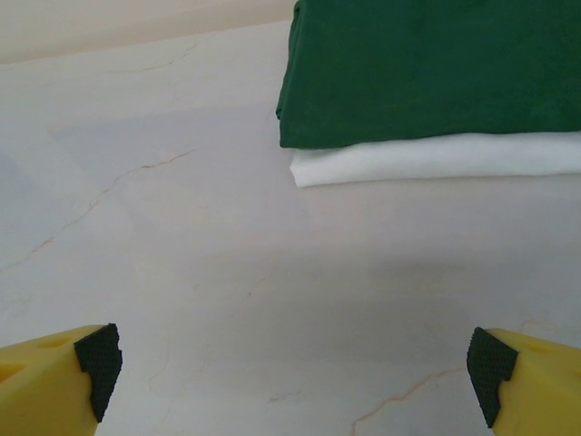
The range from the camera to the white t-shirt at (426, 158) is 9.6 inches.
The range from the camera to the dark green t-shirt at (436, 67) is 10.4 inches.
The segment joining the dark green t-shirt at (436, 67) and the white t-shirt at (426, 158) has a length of 3.0 inches.
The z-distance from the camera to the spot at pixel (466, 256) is 8.2 inches.
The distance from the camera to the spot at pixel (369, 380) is 7.1 inches.
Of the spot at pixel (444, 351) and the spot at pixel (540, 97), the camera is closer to the spot at pixel (444, 351).
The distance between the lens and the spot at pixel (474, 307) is 7.5 inches.
